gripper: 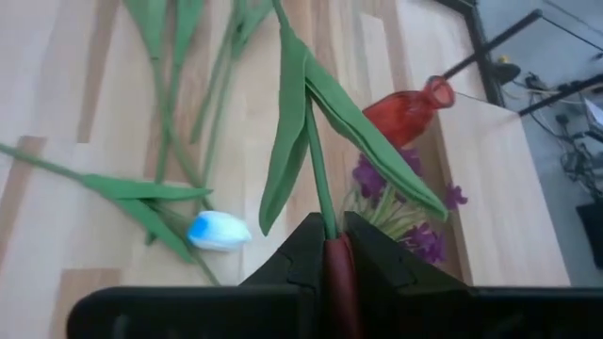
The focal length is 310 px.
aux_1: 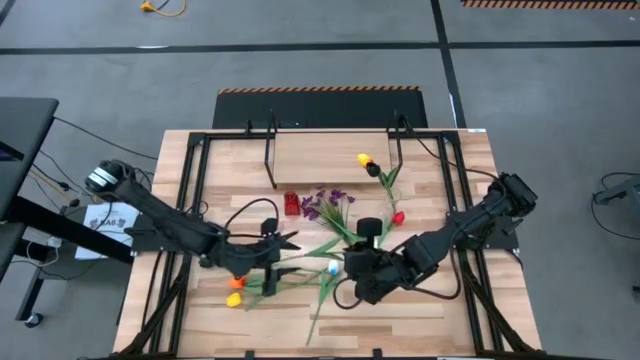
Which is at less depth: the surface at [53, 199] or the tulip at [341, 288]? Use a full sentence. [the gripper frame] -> Comparing the surface at [53, 199] and the tulip at [341, 288], the smaller distance from the camera belongs to the tulip at [341, 288].
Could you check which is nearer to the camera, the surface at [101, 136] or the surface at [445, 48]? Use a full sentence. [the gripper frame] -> For the surface at [101, 136] versus the surface at [445, 48], closer to the camera is the surface at [101, 136].
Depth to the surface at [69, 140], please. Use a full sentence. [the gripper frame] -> The depth at the surface at [69, 140] is 9.7 inches.
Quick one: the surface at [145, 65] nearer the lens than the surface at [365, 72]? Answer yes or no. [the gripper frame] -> Yes
